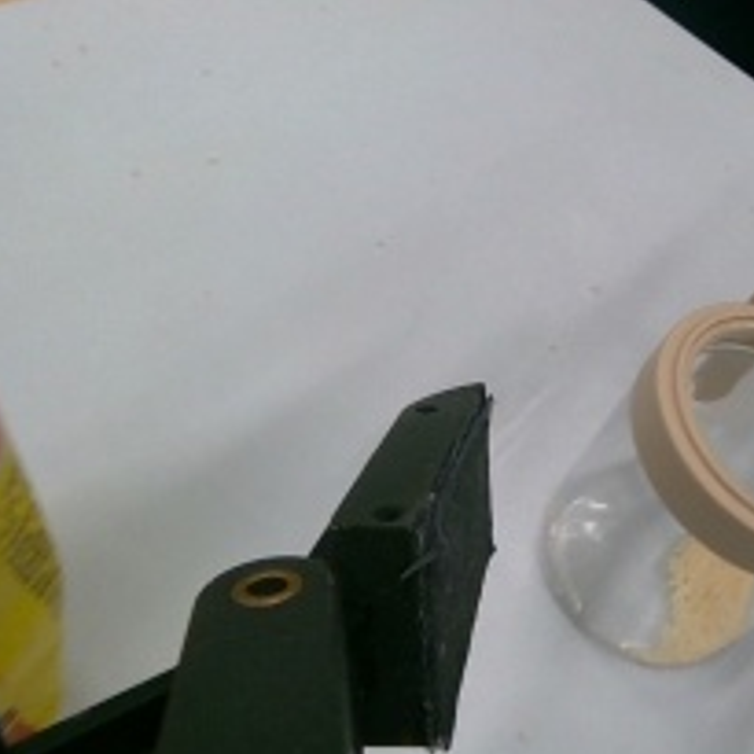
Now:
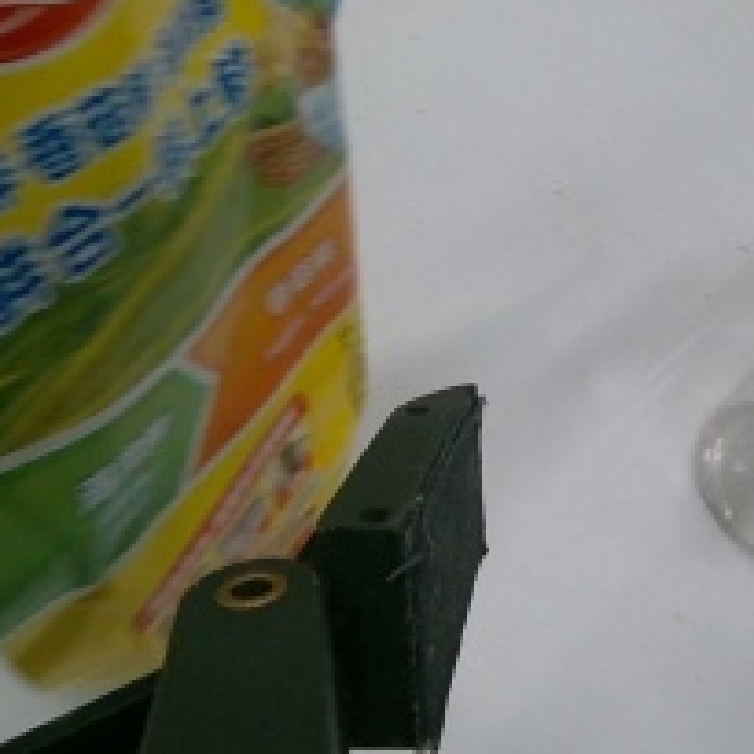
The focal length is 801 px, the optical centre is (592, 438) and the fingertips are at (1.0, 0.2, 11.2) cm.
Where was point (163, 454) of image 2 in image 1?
out of view
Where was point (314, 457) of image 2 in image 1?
out of view
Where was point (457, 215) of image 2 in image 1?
[257, 280]
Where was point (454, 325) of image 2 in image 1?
[256, 413]
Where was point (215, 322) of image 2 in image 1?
out of view
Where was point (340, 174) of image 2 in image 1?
out of view
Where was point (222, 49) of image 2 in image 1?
out of view
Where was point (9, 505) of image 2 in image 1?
out of view
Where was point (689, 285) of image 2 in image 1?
[535, 335]
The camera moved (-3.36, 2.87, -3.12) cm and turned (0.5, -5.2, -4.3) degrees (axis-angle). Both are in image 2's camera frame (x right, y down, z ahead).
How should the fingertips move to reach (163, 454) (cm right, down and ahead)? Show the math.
In image 1: out of view, so can't triangulate
Estimated depth ≈ 11.9 cm
Right of the camera = (x - centre x) * depth / focal length = (163 - 592) * 11.9 / 801 = -6.4 cm
Down from the camera = (y - centre y) * depth / focal length = (454 - 438) * 11.9 / 801 = 0.2 cm
From the fingertips = (right, down, depth) - fingertips = (-6.4, 0.2, 11.9) - (1.0, 0.2, 11.2) = (-7.4, 0.0, 0.7) cm
If I closed now, would that point be between the fingertips? no
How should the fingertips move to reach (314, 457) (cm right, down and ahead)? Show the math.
In image 1: out of view, so can't triangulate
Estimated depth ≈ 17.0 cm
Right of the camera = (x - centre x) * depth / focal length = (314 - 592) * 17.0 / 801 = -5.9 cm
Down from the camera = (y - centre y) * depth / focal length = (457 - 438) * 17.0 / 801 = 0.4 cm
From the fingertips = (right, down, depth) - fingertips = (-5.9, 0.4, 17.0) - (1.0, 0.2, 11.2) = (-6.9, 0.2, 5.8) cm
If I closed now, would that point be between the fingertips? no
